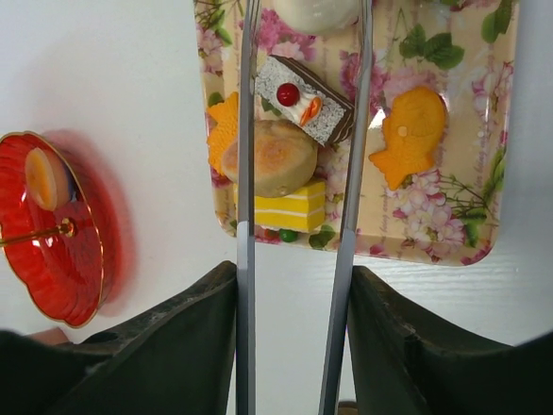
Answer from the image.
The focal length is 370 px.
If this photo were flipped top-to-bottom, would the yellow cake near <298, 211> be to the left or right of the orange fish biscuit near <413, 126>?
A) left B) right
A
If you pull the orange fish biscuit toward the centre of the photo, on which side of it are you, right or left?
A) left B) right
A
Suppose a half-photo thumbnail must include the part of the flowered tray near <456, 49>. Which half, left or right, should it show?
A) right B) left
A
